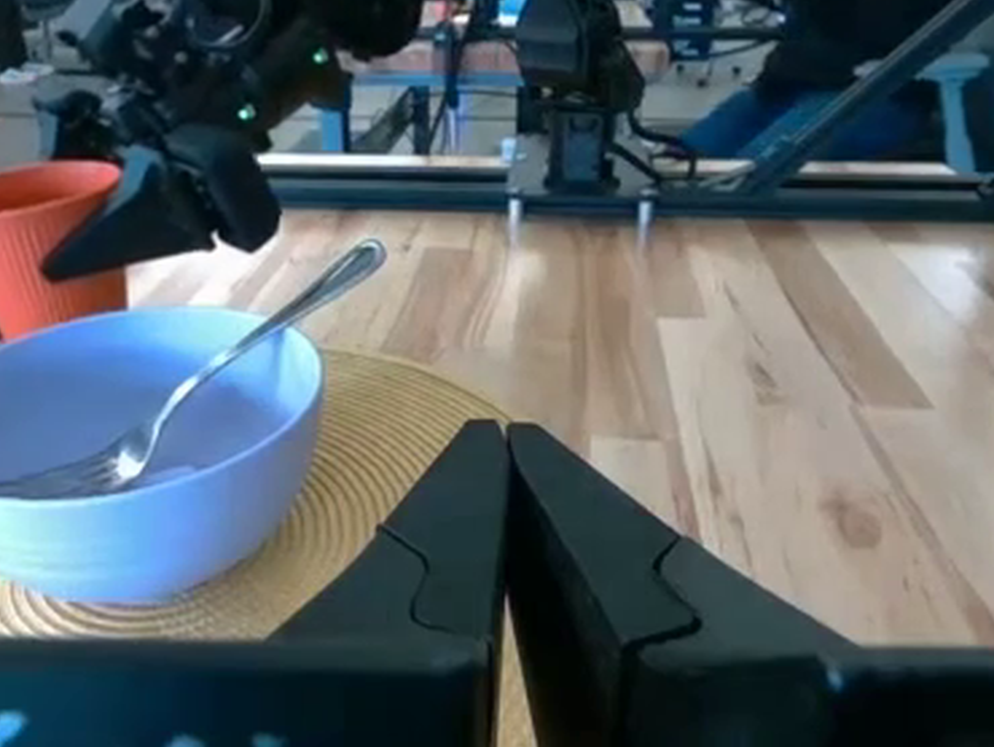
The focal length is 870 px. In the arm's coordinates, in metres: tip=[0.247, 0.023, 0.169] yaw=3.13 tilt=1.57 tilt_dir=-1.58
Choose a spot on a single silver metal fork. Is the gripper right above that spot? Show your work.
Single silver metal fork: at (130, 460)
Where the gripper would land: below the picture
Error right in the picture ~ -0.149 m
Error up in the picture ~ 0.236 m
Picture right, in the arm's axes = (cos(yaw), sin(yaw)) = (cos(3.13), sin(3.13)) = (-1.000, 0.012)
Picture up, in the arm's axes = (-sin(yaw), cos(yaw)) = (-0.012, -1.000)
Move = error right * picture right + error up * picture up = -0.149 * (-1.000, 0.012) + 0.236 * (-0.012, -1.000) = (0.146, -0.238) m
Target = tip + move = (0.247, 0.023) + (0.146, -0.238) = (0.393, -0.215) m
Length of the move = sqrt(0.146**2 + (-0.238)**2) = 0.279 m
Lined up (within 0.02 m)? 0.279 >= 0.02, so no
